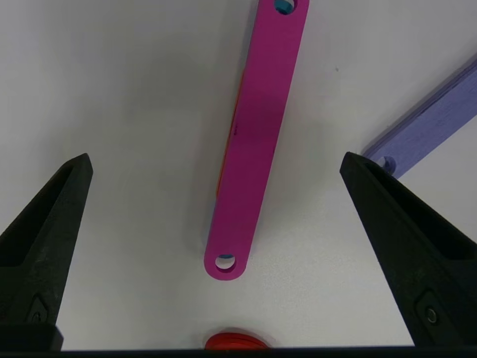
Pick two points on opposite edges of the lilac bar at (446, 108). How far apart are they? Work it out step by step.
Real size ~ 2.1 cm
Edges: (433, 91), (461, 127)
Size in pixels = sqrt((461 - 433)**2 + (127 - 91)**2) = 46 px
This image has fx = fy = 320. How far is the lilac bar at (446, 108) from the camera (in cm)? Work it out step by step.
Distance from the camera = focal length * real size / size in pixels = 320 * 2.1 / 46 = 14.6 cm
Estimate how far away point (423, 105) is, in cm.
15.0
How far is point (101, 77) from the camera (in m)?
0.14
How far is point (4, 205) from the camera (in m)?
0.15
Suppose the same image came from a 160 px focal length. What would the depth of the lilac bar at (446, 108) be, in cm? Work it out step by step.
Distance from the camera = focal length * real size / size in pixels = 160 * 2.1 / 46 = 7.3 cm
